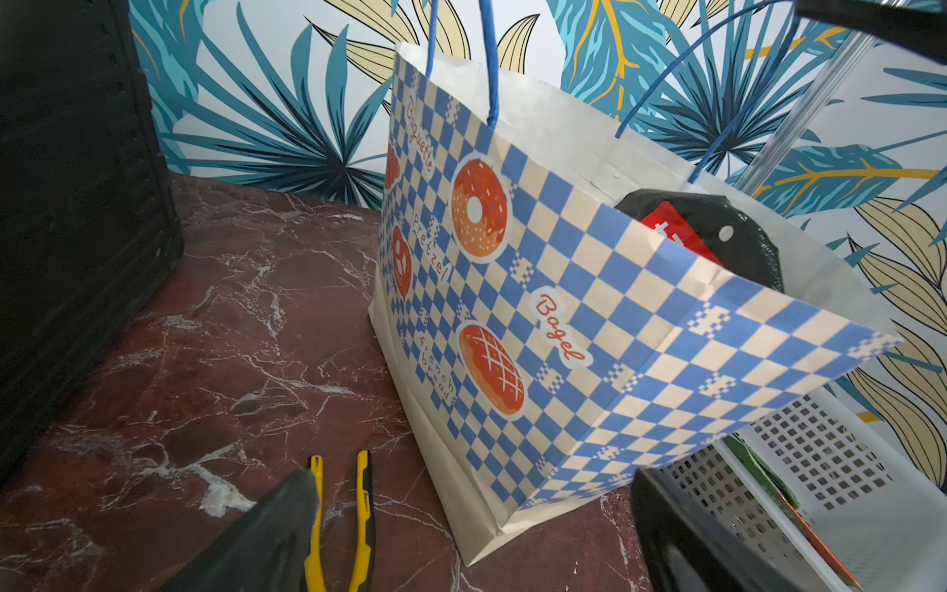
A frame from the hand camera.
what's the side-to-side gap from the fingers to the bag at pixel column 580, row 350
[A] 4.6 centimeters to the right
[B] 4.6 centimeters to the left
[A]
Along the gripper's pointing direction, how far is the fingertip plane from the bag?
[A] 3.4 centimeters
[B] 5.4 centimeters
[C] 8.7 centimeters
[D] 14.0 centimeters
[B]
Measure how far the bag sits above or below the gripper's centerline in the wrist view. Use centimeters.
0.4 centimeters up
